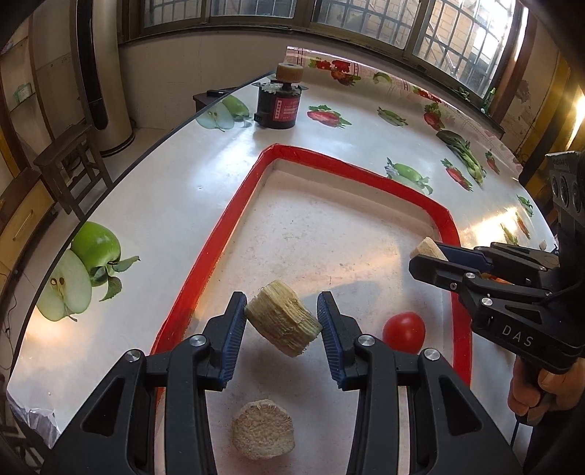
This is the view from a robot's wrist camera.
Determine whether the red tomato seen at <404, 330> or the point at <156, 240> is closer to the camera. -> the red tomato seen at <404, 330>
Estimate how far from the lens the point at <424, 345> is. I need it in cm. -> roughly 13.9 centimeters
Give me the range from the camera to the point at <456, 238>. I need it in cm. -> roughly 17.7 centimeters
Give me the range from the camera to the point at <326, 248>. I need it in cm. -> roughly 17.8 centimeters
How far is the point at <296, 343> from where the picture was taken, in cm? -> roughly 10.2 centimeters
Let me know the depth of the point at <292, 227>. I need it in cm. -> roughly 18.5 centimeters
